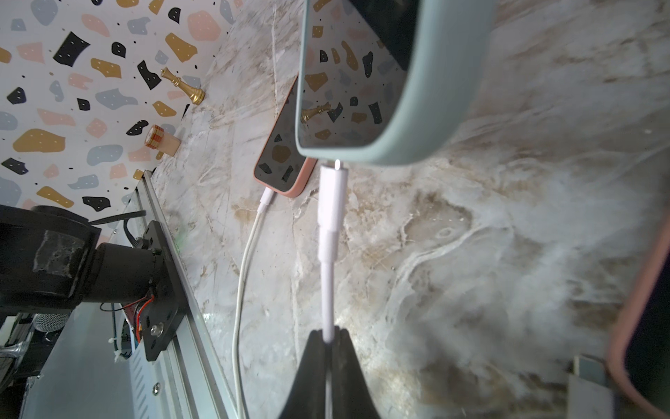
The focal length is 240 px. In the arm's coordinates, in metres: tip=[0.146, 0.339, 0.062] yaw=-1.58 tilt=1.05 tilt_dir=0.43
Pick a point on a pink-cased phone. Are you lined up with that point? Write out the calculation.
Pink-cased phone: at (283, 159)
Where the gripper would land if lowered vertically: (382, 338)
Gap right in the image ≈ -0.077 m
Gap up in the image ≈ 0.134 m
Image right, in the arm's axes = (cos(yaw), sin(yaw)) = (cos(-1.58), sin(-1.58)) = (-0.009, -1.000)
Image up, in the arm's axes = (-sin(yaw), cos(yaw)) = (1.000, -0.009)
Move = gap right × image right + gap up × image up = -0.077 × (-0.009, -1.000) + 0.134 × (1.000, -0.009) = (0.135, 0.076) m
New position = tip + move = (0.146, 0.339) + (0.135, 0.076) = (0.281, 0.415) m
Distance to move = √(0.135² + 0.076²) = 0.155 m
Lined up (within 0.02 m)? 0.155 ≥ 0.02, so no
